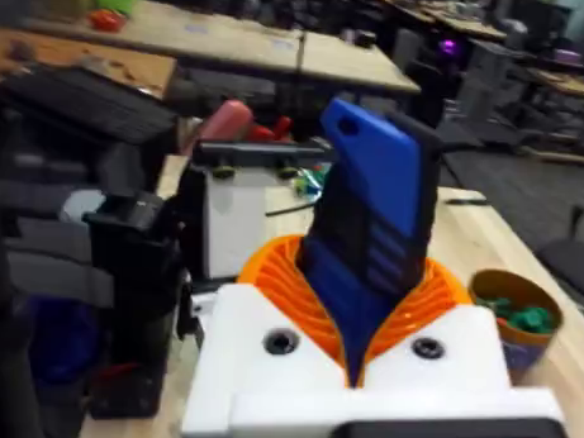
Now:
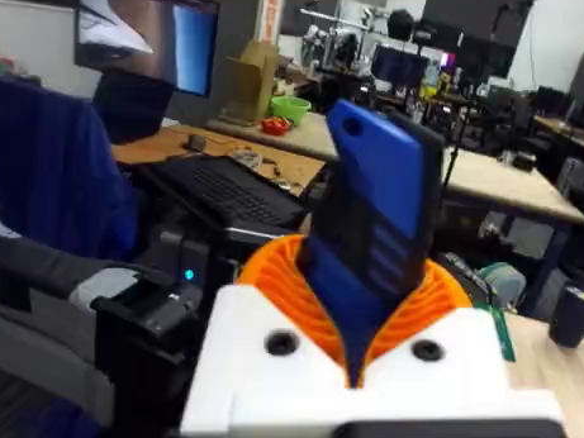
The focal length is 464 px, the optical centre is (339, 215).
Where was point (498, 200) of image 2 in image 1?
[346, 80]
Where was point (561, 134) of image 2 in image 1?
[393, 5]
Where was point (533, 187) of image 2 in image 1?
[376, 65]
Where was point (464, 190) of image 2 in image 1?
[314, 74]
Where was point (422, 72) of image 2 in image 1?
out of view
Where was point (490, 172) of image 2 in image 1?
[337, 54]
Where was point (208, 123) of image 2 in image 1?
[22, 22]
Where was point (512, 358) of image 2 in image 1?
hidden
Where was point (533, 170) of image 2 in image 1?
[373, 46]
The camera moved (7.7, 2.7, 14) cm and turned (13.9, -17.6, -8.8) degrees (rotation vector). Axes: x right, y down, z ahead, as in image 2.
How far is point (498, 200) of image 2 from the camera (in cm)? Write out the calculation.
In image 1: (346, 80)
Lens distortion: small
With the camera's turn undone = (346, 80) rotated by (-13.9, 17.6, 8.8) degrees = (504, 206)
Parallax in x = 504 - 498 = 6 px, too small to triangulate
Estimated depth ≈ 205.1 cm
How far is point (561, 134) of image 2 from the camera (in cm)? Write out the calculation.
In image 1: (393, 5)
Lens distortion: small
With the camera's turn undone = (393, 5) rotated by (-13.9, 17.6, 8.8) degrees = (562, 138)
Parallax in y = 138 - 134 = 4 px, too small to triangulate
Estimated depth ≈ 469.7 cm
